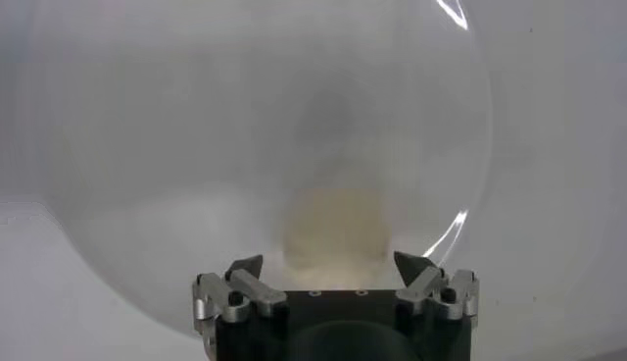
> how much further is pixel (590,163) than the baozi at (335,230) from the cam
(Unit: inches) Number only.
2.4
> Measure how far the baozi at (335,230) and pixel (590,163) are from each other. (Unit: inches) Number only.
10.4
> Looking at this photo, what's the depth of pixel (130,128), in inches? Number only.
8.2
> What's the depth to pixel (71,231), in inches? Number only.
8.0
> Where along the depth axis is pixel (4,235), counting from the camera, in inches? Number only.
7.8
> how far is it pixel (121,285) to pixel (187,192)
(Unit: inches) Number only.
2.9
